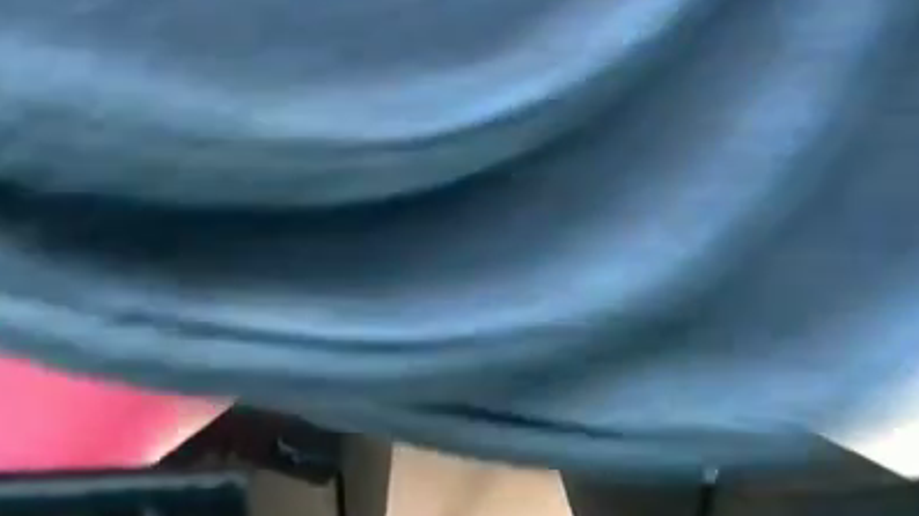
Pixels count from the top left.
Q: Do the fingers need to come up or go down in the wrist cam's view to aim at the cloth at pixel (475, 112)? Answer in JSON.
A: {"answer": "up"}
Q: Tell me how much farther the gripper must advance to line up with the cloth. (Unit: inches) Answer in JSON.
A: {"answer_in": 1.4}
